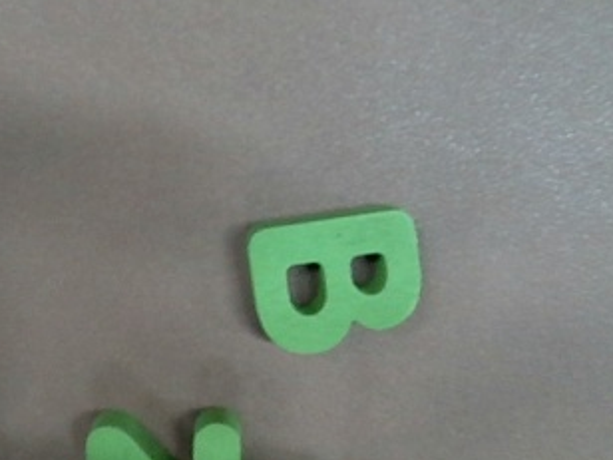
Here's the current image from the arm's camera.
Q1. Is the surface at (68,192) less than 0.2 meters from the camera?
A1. Yes.

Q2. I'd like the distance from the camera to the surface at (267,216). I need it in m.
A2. Roughly 0.151 meters.

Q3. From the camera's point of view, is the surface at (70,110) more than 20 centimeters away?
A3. No.

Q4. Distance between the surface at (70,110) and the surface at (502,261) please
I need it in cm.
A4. Roughly 9.0 centimeters.

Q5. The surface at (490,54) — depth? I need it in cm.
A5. Roughly 15.3 centimeters.

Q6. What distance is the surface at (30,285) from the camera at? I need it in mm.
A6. Roughly 146 millimeters.

